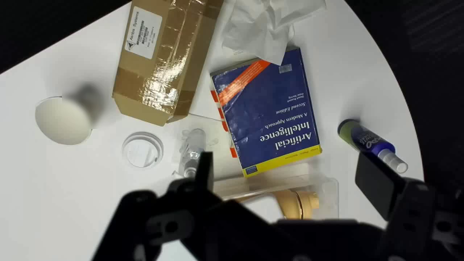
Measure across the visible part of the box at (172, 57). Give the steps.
Physical size ≈ 14.8 cm
Endpoints: (122, 45), (203, 65)
Apparent size = sqrt((203 - 122)^2 + (65 - 45)^2) = 83 px
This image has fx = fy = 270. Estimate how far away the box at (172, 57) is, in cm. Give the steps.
Depth = focal length * physical size / apparent size = 270 * 14.8 / 83 = 48.1 cm
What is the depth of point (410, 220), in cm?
8.8
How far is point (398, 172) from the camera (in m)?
0.471
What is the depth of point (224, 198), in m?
0.578
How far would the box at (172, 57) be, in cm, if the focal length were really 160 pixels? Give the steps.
Depth = focal length * physical size / apparent size = 160 * 14.8 / 83 = 28.5 cm
